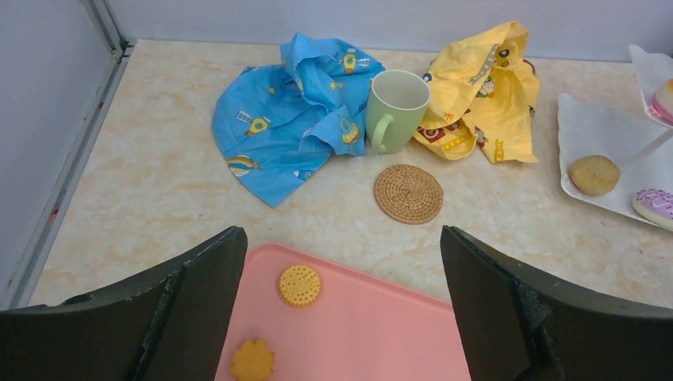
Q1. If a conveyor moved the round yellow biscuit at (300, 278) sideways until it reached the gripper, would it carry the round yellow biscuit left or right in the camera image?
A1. Right

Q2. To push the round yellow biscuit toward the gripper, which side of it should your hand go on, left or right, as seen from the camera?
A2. Left

